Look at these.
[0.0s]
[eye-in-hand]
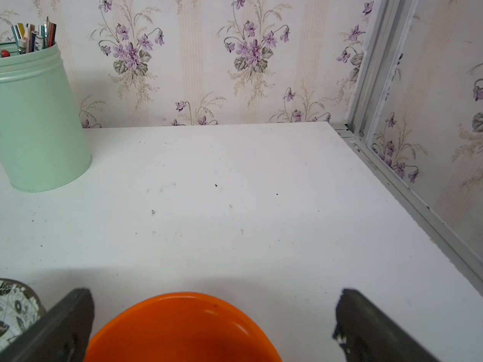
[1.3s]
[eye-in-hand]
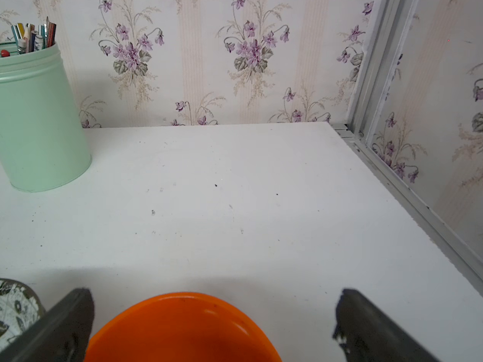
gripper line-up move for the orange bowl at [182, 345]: left: 2 centimeters / down: 8 centimeters
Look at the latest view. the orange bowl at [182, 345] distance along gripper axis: 3 centimeters
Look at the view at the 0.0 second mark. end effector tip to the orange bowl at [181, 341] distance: 8 centimeters
